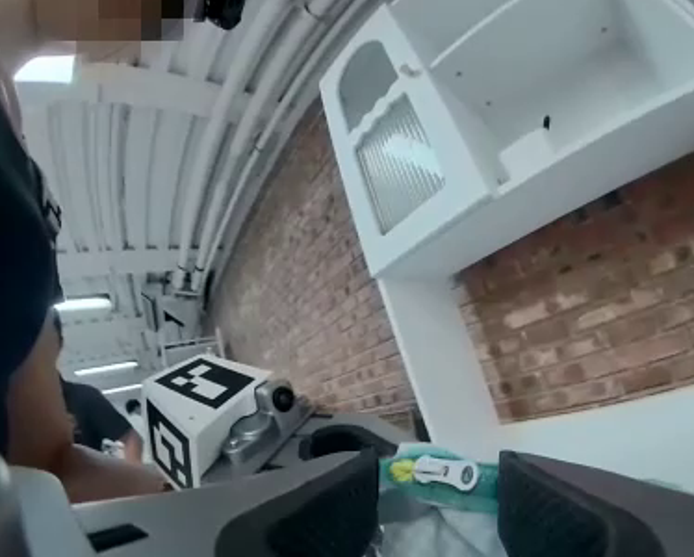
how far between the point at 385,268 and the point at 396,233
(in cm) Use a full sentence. The distance separating the point at 385,268 and the point at 396,233 is roughly 7 cm.
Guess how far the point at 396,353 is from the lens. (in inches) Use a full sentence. The distance from the camera to the point at 396,353 is 38 in.
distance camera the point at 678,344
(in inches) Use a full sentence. In camera coordinates, the point at 678,344 has a depth of 12 in.
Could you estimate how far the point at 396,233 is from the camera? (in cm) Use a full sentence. The point at 396,233 is at a depth of 53 cm.
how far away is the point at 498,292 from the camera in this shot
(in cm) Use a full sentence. The point at 498,292 appears at a camera distance of 66 cm.
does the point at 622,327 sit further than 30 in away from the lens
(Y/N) N.
